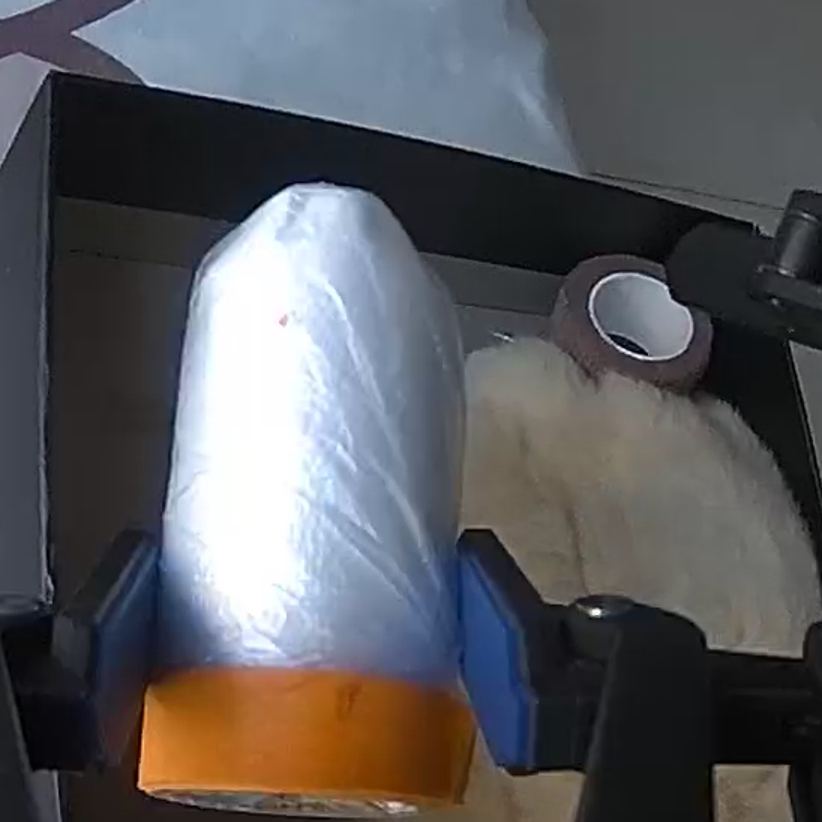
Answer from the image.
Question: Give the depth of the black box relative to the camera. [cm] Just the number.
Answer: 19.8

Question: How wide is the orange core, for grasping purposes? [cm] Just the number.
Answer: 3.8

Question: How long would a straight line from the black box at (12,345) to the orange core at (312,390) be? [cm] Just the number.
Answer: 7.6

